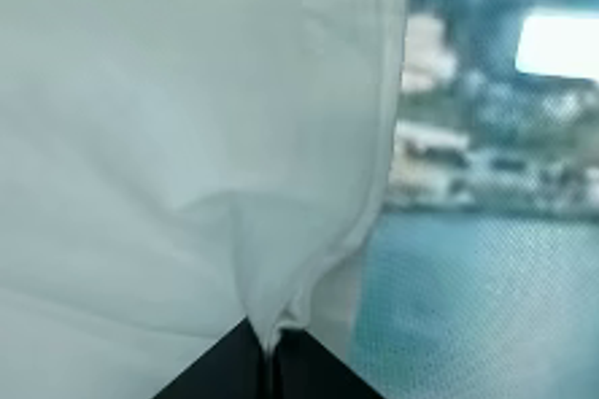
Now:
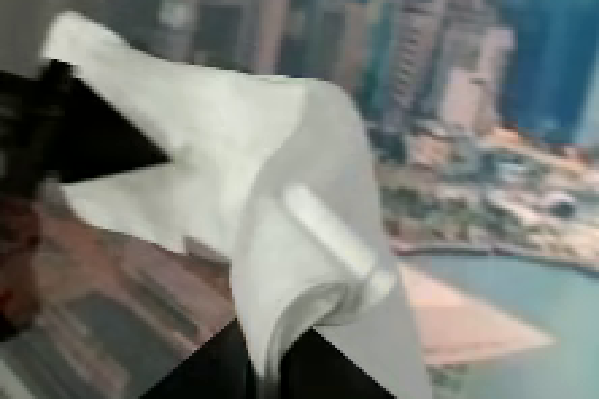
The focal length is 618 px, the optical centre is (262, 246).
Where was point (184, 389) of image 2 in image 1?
on the gripper
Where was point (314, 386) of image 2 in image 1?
on the gripper
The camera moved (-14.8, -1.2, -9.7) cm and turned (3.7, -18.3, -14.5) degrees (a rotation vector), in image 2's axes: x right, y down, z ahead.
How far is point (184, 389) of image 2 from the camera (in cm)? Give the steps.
In image 1: it moves with the camera, so can't triangulate
Depth ≈ 13.9 cm
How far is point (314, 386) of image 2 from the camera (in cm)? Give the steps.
In image 1: it moves with the camera, so can't triangulate
Depth ≈ 14.1 cm
